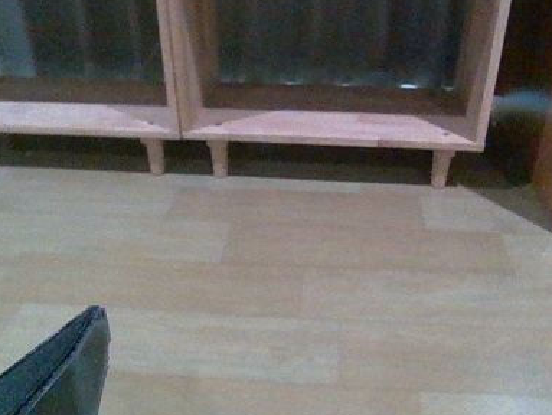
The spot at pixel (192, 29) is at a depth of 112.7 centimeters.
The spot at pixel (198, 219) is at a depth of 107.2 centimeters.
The spot at pixel (335, 395) is at a depth of 74.6 centimeters.
The spot at pixel (225, 185) is at a depth of 117.9 centimeters.
The spot at pixel (195, 376) is at a depth of 77.9 centimeters.
The spot at pixel (263, 360) is at a depth of 79.7 centimeters.
The z-distance from the camera to the spot at pixel (313, 235) is 103.0 centimeters.
